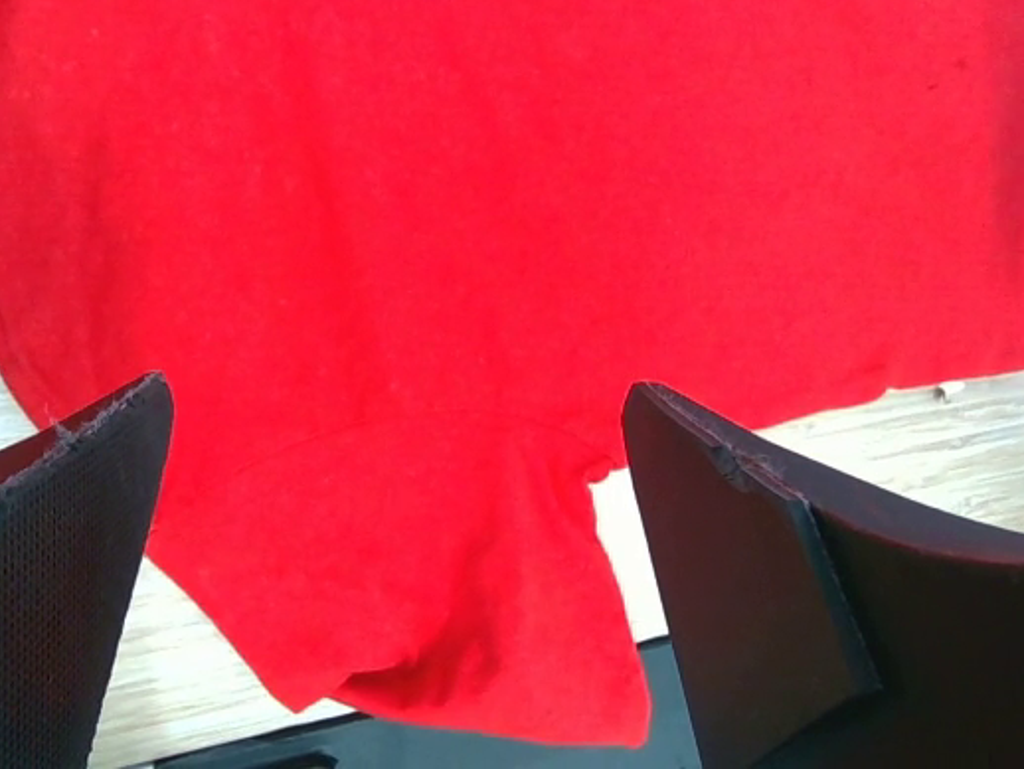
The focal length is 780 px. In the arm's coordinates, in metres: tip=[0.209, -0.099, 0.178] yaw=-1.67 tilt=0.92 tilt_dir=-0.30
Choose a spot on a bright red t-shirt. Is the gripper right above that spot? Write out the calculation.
Bright red t-shirt: pixel (412, 135)
Going straight down, the gripper lands at: (297, 350)
Offset right in the image ≈ 0.046 m
Offset up in the image ≈ 0.088 m
Image right, in the arm's axes = (cos(yaw), sin(yaw)) = (cos(-1.67), sin(-1.67)) = (-0.099, -0.995)
Image up, in the arm's axes = (-sin(yaw), cos(yaw)) = (0.995, -0.099)
Move = offset right × image right + offset up × image up = 0.046 × (-0.099, -0.995) + 0.088 × (0.995, -0.099) = (0.083, -0.054) m
New position = tip + move = (0.209, -0.099) + (0.083, -0.054) = (0.292, -0.153) m
Distance to move = √(0.083² + (-0.054)²) = 0.099 m
Lined up (within 0.02 m)? 0.099 ≥ 0.02, so no
